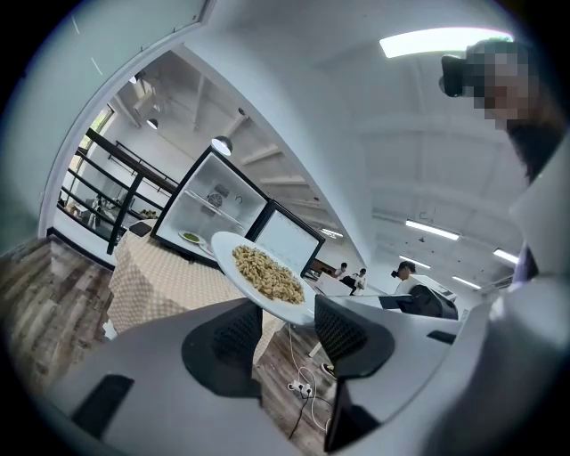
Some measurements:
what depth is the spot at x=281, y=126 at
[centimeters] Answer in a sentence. The spot at x=281, y=126 sits 145.7 cm from the camera.
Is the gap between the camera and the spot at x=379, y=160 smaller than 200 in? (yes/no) Yes
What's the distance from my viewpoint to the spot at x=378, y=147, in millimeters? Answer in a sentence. Measured from the camera, the spot at x=378, y=147 is 2192 mm away.
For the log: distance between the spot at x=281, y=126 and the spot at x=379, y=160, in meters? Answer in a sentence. A straight line from the spot at x=281, y=126 to the spot at x=379, y=160 would be 2.336 m long.
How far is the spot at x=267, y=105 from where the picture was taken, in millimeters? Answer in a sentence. The spot at x=267, y=105 lies at roughly 1262 mm from the camera.
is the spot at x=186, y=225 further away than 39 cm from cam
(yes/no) Yes
